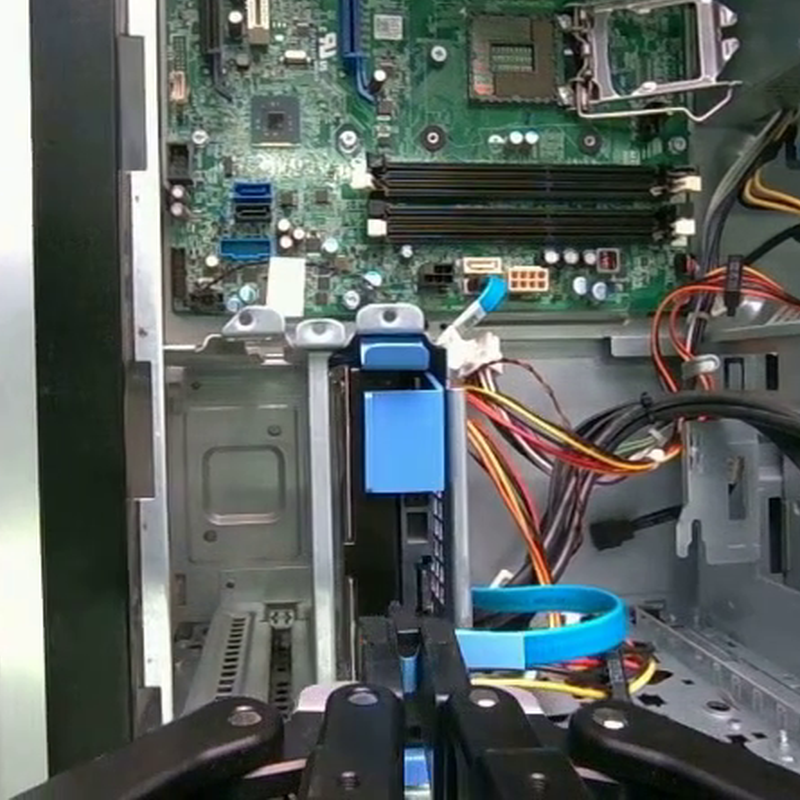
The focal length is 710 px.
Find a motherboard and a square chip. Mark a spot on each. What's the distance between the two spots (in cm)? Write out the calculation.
Motherboard: pixel (385, 126), depth ~ 32.2 cm
Square chip: pixel (513, 45), depth ~ 32.7 cm
Offset across the image ~ 7.1 cm
Depth offset = 32.7 - 32.2 = 0.5 cm
Straight-line distance = sqrt(offset across the image**2 + depth offset**2) = sqrt(7.1**2 + 0.5**2) = 7.1 cm
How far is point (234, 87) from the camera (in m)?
0.315
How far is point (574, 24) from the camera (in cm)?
32.8
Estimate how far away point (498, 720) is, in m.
0.106
